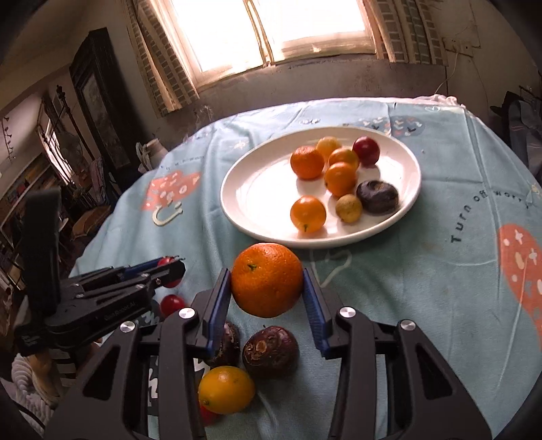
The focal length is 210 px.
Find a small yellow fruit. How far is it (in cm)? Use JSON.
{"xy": [349, 208], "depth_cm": 18.9}
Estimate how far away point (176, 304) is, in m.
0.180
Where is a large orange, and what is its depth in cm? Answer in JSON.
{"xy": [266, 272], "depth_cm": 11.0}
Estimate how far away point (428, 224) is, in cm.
16.6
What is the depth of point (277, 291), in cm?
10.5
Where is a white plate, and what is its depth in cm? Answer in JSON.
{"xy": [260, 188], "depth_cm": 29.1}
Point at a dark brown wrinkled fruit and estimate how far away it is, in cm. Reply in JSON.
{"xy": [271, 352], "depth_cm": 12.2}
